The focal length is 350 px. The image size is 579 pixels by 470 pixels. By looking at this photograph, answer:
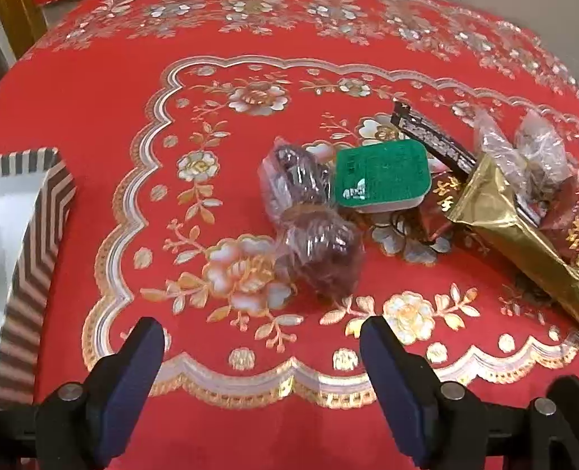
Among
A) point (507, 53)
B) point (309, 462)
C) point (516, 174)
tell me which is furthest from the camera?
point (507, 53)

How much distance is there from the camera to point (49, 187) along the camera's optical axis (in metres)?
0.156

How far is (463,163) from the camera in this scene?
0.187 meters

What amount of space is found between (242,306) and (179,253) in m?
0.046

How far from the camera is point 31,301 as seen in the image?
0.450 feet

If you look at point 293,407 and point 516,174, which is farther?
point 516,174

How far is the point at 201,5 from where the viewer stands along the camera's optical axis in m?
0.356

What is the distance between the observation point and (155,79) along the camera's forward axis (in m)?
0.263

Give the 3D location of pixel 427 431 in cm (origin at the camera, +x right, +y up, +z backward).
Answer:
(3.3, -4.5, -6.6)

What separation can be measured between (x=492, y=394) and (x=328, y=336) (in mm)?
103

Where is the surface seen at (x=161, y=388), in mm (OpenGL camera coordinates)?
(-59, -73, -144)

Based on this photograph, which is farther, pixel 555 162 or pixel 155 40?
pixel 155 40

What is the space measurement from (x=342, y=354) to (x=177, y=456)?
9.3 centimetres

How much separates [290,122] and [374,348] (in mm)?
183

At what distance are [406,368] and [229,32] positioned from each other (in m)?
0.349

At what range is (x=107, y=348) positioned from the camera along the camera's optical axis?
0.150 meters

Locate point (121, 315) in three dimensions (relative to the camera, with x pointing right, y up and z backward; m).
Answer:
(-0.086, -0.042, -0.159)

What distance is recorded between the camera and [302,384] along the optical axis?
0.501ft

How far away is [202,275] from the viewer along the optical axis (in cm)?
17.6

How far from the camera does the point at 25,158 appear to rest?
0.163m

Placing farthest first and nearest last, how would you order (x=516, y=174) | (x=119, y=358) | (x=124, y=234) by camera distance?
(x=516, y=174)
(x=124, y=234)
(x=119, y=358)

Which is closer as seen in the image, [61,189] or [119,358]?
[119,358]

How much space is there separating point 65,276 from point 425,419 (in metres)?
0.187
